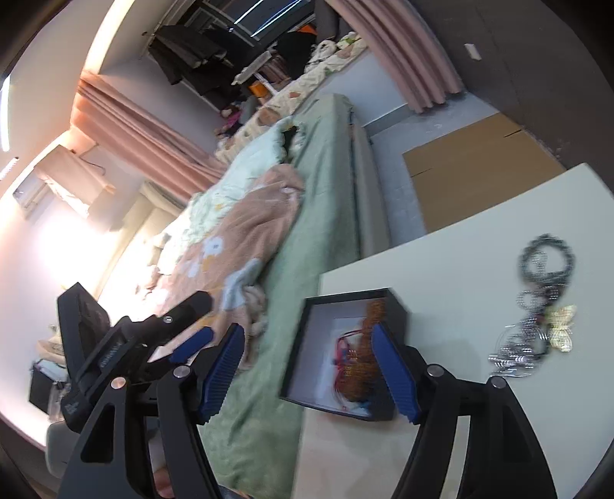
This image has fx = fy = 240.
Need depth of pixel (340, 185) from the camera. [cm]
60.1 cm
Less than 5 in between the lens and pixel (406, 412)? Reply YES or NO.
YES
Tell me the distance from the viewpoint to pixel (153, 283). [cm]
130.0 cm
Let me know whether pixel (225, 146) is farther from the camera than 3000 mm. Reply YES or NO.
NO
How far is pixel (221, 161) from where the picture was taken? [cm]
184.1 cm
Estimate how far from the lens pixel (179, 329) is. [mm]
145 mm
